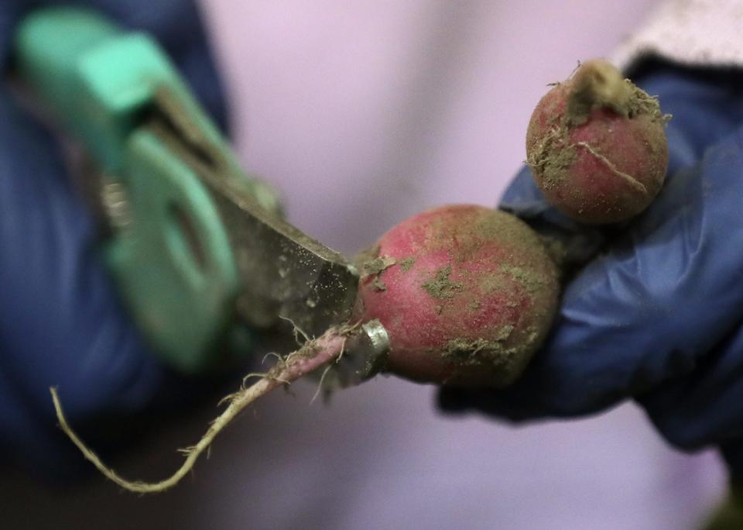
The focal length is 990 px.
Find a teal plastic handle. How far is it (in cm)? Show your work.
Position in the image: (145, 177)
Endpoints: (68, 7), (213, 360)
Span in pixels = sqrt((213 - 68)**2 + (360 - 7)**2) = 382 px
Physical span ~ 9.4 cm
Depth = focal length * physical span / span in pixels = 990 * 9.4 / 382 = 24.4 cm
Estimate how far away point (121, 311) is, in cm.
29.0
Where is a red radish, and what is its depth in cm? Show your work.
Position in the image: (426, 314)
Endpoints: (97, 465), (546, 256)
Span in pixels = sqrt((546 - 97)**2 + (465 - 256)**2) = 495 px
Physical span ~ 9.1 cm
Depth = focal length * physical span / span in pixels = 990 * 9.1 / 495 = 18.2 cm
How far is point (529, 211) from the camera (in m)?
0.198
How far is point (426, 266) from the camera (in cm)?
18.0
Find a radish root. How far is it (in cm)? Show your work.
Position in the image: (235, 400)
Endpoints: (96, 467), (356, 330)
Span in pixels = sqrt((356 - 96)**2 + (467 - 330)**2) = 294 px
Physical span ~ 5.3 cm
Depth = focal length * physical span / span in pixels = 990 * 5.3 / 294 = 17.8 cm
